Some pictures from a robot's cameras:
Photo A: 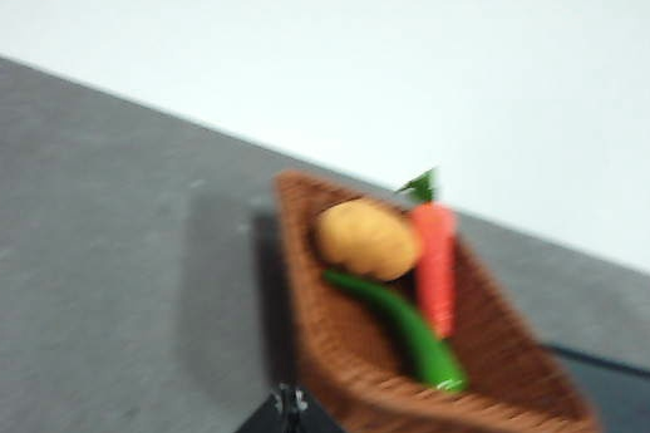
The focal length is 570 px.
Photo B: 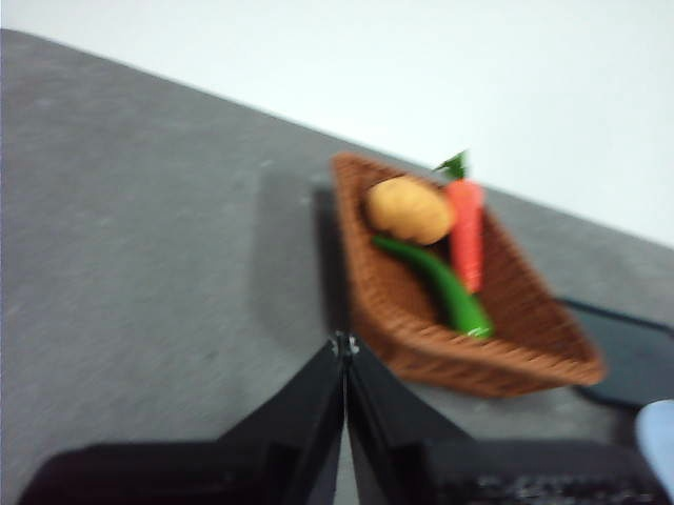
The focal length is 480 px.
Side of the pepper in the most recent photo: right.
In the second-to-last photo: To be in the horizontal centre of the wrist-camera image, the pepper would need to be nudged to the left.
